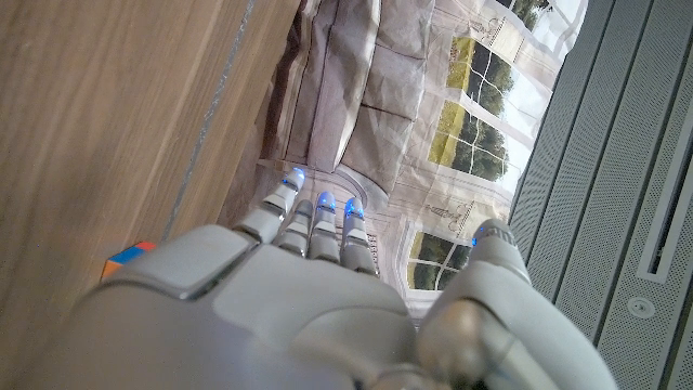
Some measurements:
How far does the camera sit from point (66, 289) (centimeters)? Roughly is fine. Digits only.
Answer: 19
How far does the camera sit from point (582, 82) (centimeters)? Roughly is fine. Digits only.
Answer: 125
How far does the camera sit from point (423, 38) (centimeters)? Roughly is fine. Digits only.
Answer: 63
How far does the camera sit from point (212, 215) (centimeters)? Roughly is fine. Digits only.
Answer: 50
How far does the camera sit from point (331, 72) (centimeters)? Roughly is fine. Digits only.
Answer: 58
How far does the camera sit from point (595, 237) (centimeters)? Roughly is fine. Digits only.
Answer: 108
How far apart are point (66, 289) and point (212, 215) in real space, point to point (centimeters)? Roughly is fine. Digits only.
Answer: 31
